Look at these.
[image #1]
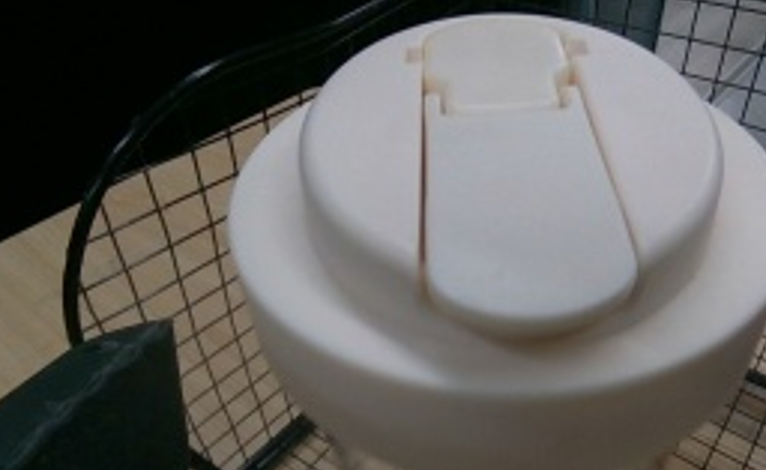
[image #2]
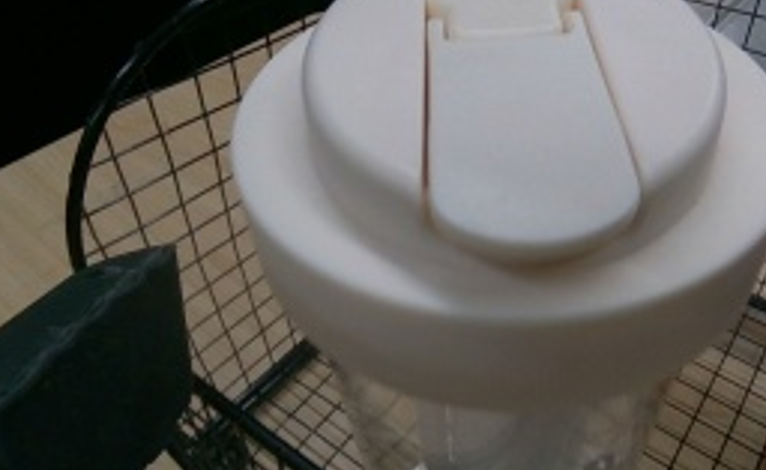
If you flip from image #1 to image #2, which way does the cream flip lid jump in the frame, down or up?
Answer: Up
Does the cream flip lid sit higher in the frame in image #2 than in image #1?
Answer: Yes
